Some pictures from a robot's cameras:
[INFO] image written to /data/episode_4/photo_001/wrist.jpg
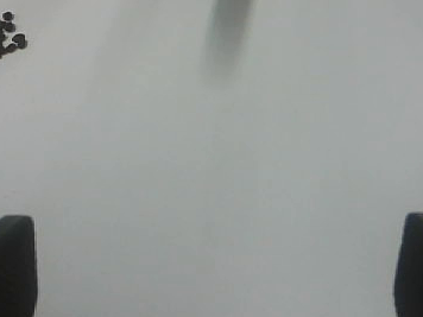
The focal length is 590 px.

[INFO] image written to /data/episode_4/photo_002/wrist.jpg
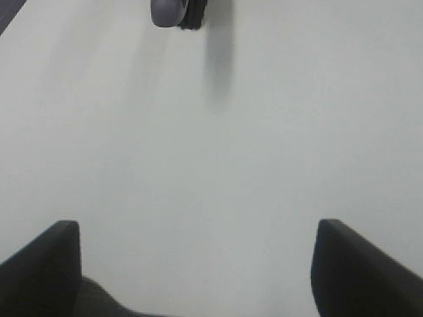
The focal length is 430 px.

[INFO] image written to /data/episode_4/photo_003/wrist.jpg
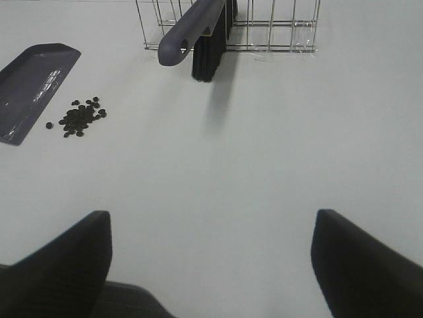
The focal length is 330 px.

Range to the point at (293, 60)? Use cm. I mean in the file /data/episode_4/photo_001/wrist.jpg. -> 45.8 centimetres.
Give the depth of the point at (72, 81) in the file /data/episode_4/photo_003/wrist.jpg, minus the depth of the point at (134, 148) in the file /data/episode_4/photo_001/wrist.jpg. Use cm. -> 12.2 centimetres.
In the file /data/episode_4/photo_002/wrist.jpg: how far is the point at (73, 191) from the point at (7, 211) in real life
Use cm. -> 6.2 centimetres.
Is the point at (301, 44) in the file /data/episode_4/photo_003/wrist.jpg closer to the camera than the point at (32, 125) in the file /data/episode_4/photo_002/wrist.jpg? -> No.
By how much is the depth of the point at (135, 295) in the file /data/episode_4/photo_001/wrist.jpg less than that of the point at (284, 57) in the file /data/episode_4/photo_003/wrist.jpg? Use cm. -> 18.4 centimetres.
